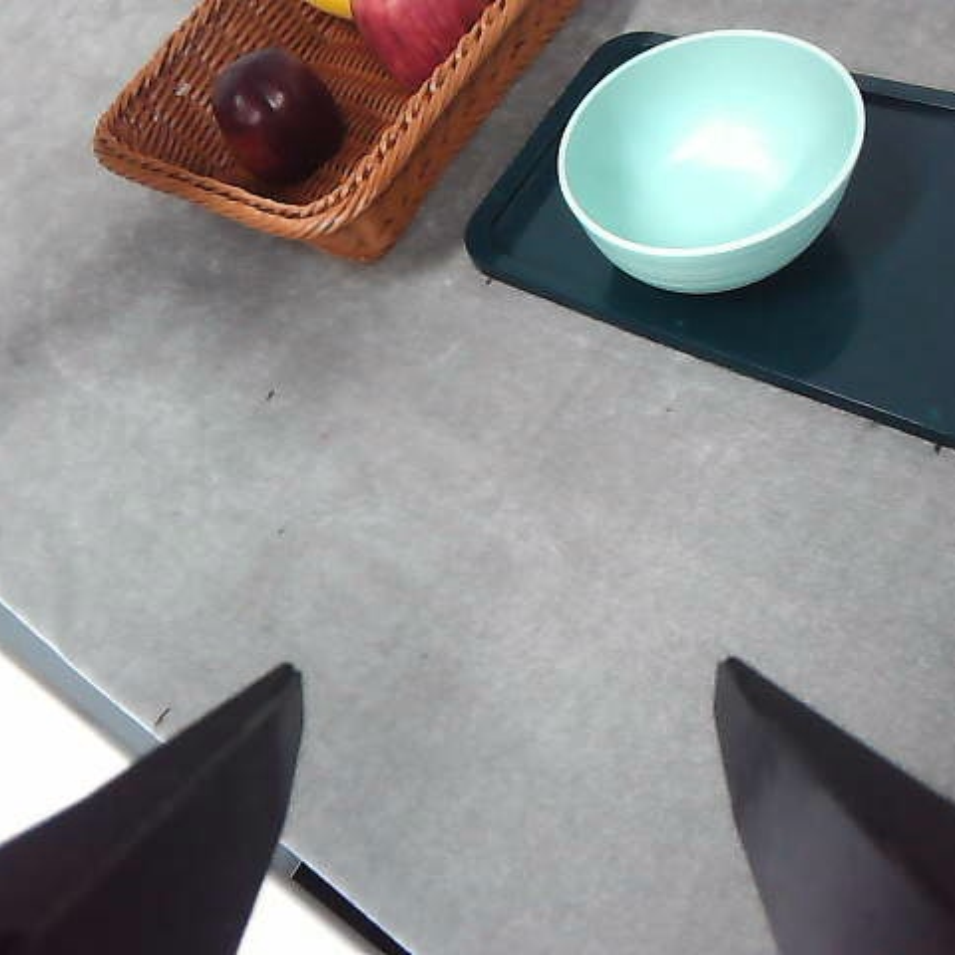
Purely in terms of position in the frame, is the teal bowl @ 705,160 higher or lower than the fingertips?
The teal bowl @ 705,160 is higher in the frame.
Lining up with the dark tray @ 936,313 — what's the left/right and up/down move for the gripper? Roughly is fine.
Adjust 17 cm right and 0 cm up.
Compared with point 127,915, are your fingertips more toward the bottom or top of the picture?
The fingertips are closer to the top edge than point 127,915.
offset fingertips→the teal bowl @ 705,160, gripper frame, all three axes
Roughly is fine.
Travel 9 cm right, 6 cm up and 34 cm forward.
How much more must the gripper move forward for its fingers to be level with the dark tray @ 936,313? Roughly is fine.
Approximately 25 cm.
